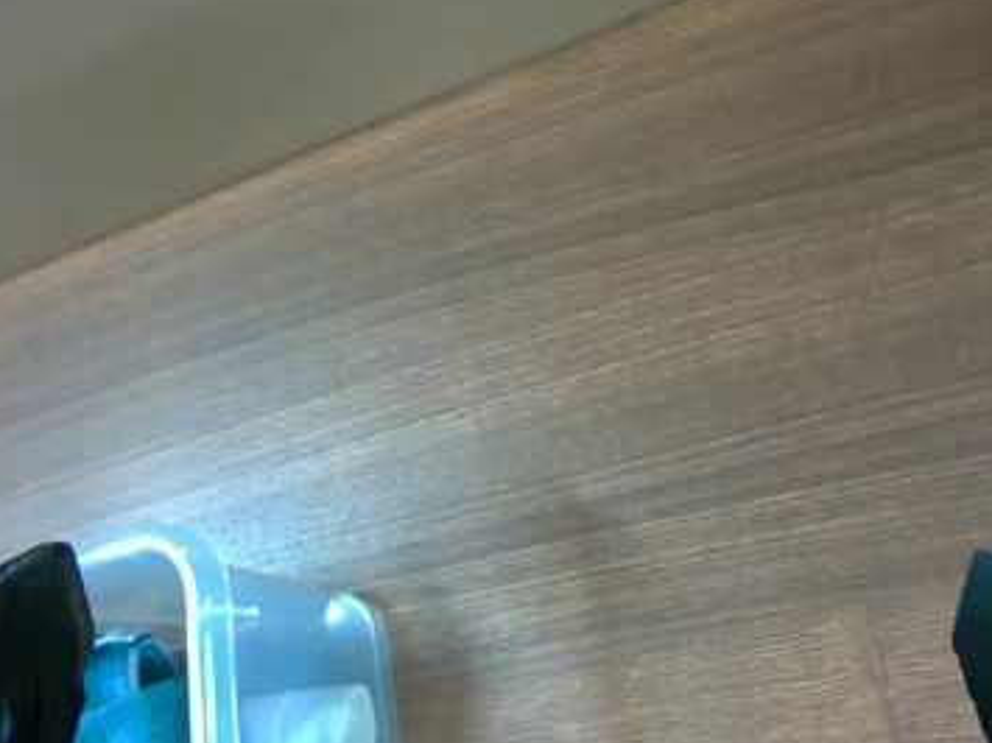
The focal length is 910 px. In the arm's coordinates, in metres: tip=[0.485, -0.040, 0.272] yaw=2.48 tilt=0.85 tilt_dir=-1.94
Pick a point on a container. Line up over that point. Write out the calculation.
Container: pixel (264, 655)
Where the gripper would land: (781, 612)
Error right in the image ≈ -0.160 m
Error up in the image ≈ -0.014 m
Image right, in the arm's axes = (cos(yaw), sin(yaw)) = (cos(2.48), sin(2.48)) = (-0.789, 0.614)
Image up, in the arm's axes = (-sin(yaw), cos(yaw)) = (-0.614, -0.789)
Move = error right · image right + error up · image up = -0.160 · (-0.789, 0.614) + (-0.014) · (-0.614, -0.789) = (0.135, -0.087) m
New position = tip + move = (0.485, -0.040) + (0.135, -0.087) = (0.620, -0.127) m
Length of the move = √(0.135² + (-0.087)²) = 0.161 m
Lined up to begin with (within 0.02 m)? 0.161 ≥ 0.02, so no
